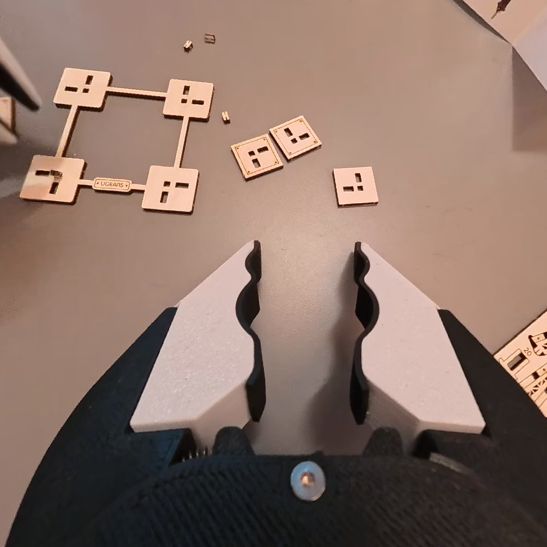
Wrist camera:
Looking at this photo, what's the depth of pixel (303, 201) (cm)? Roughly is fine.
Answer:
That's 16 cm.
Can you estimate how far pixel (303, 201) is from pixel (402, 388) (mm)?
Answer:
About 119 mm apart.
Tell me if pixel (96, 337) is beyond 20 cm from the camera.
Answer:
No.
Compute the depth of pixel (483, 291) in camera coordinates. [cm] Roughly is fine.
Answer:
It's roughly 15 cm from the lens.
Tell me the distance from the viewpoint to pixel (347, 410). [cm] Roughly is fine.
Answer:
About 14 cm.
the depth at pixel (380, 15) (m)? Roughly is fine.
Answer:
Close to 0.20 m.
